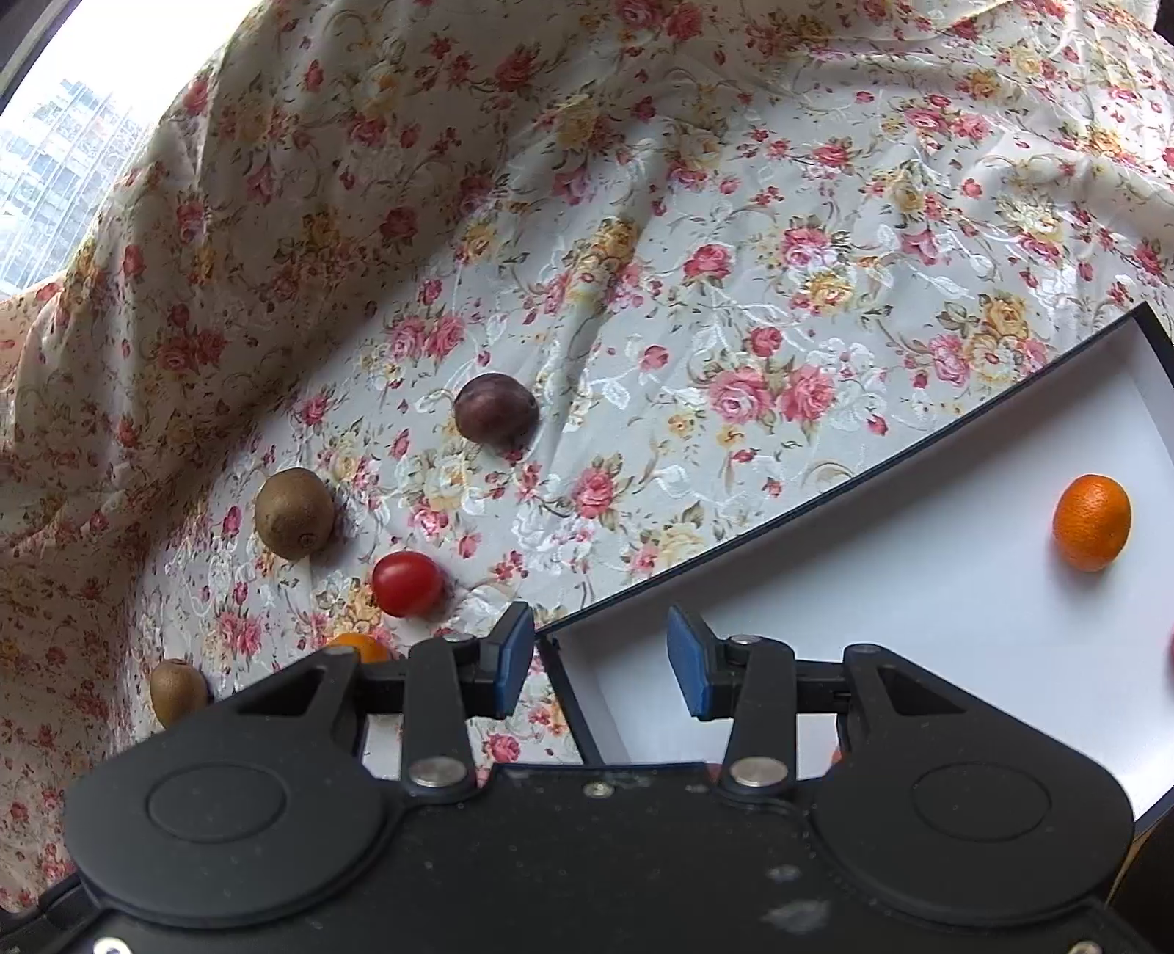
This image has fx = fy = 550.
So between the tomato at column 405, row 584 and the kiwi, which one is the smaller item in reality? the tomato
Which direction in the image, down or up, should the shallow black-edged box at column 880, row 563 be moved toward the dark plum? up
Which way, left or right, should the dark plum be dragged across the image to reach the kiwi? left
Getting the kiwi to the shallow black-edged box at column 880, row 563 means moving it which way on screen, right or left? right
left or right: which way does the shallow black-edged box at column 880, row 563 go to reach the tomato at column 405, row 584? left
